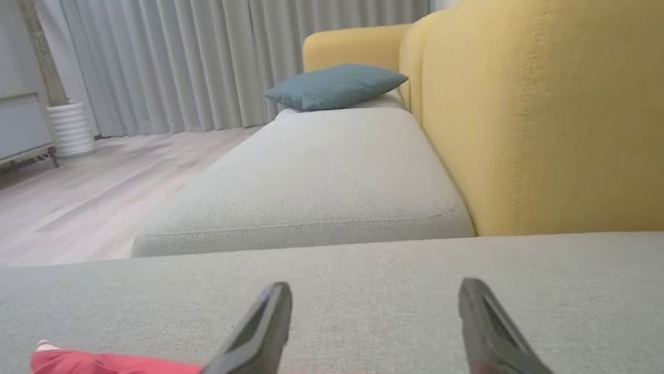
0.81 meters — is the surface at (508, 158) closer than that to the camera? Yes
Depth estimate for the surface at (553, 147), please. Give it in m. The depth is 0.511 meters.
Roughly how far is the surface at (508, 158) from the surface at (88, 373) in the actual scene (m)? Roughly 0.514 meters.
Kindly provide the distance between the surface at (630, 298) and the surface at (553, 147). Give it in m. Close to 0.263 meters.
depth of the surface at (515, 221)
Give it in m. 0.560 meters from the camera.
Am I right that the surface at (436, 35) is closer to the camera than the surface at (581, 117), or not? No
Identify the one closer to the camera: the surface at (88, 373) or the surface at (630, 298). It looks like the surface at (88, 373) is nearer.
